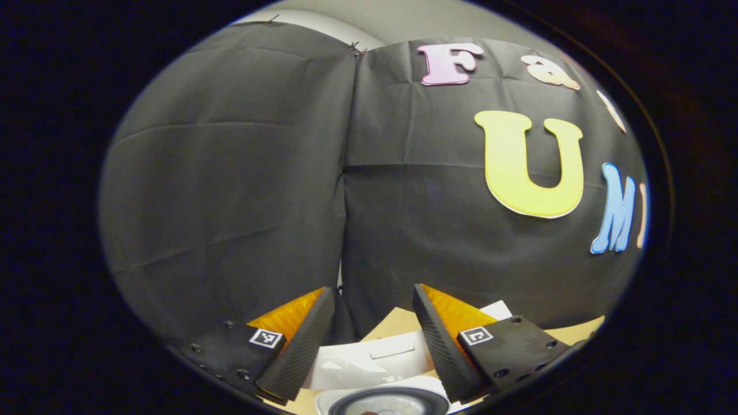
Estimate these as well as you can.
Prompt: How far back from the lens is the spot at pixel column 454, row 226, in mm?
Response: 535 mm

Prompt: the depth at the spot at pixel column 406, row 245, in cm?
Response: 63.9 cm

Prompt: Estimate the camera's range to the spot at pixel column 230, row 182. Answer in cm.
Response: 41.8 cm

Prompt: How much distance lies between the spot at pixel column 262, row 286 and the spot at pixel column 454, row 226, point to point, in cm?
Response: 69.7 cm

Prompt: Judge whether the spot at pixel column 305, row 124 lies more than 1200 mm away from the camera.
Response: No

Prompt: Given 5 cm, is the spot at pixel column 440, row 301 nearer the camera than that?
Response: No

